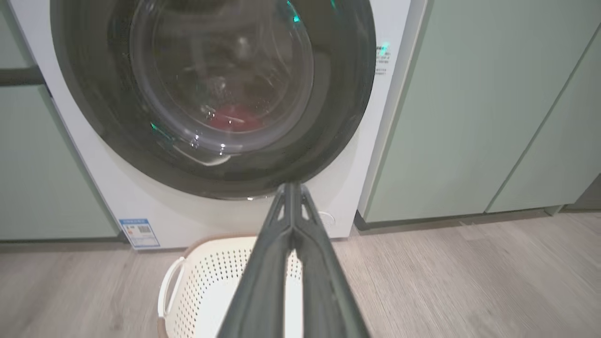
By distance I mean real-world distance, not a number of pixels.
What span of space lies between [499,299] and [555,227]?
48.9 centimetres

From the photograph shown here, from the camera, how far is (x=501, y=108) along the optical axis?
0.50 meters

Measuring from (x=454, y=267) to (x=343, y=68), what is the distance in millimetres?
642

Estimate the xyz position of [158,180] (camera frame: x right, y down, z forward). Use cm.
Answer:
(-27.7, 3.8, 45.5)

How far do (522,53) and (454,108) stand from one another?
0.16 m

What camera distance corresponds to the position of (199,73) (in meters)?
0.41

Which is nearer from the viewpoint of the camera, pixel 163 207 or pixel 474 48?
pixel 474 48

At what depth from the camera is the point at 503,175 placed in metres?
0.63

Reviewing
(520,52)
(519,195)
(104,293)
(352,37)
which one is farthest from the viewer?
(519,195)

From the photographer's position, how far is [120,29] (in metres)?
0.33

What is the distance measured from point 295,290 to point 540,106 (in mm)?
724

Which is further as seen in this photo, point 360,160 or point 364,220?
point 364,220

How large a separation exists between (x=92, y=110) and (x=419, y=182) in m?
0.69

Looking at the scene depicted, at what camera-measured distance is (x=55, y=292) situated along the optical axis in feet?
1.82

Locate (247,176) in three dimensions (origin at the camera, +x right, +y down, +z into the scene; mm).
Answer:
(-104, 30, 469)

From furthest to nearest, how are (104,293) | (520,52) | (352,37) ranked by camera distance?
(104,293) > (520,52) > (352,37)

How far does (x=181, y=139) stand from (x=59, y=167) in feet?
0.85

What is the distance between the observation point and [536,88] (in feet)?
1.60

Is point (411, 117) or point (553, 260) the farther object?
point (553, 260)

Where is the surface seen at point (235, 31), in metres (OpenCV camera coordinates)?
(-0.102, -0.207, 0.367)

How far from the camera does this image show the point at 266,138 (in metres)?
0.47

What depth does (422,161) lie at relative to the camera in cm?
55.2

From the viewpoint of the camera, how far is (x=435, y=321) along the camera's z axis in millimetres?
513
